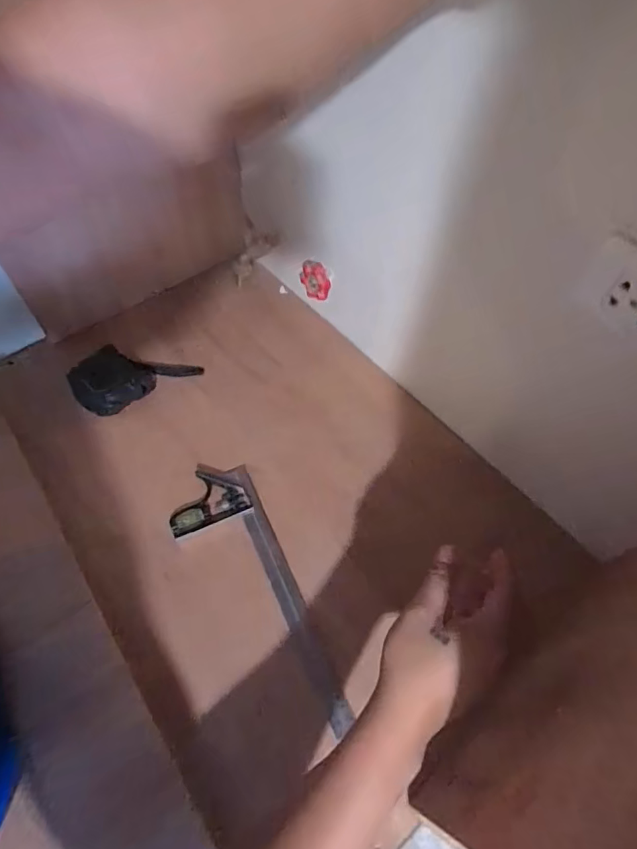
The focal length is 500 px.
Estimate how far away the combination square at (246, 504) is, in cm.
54.3
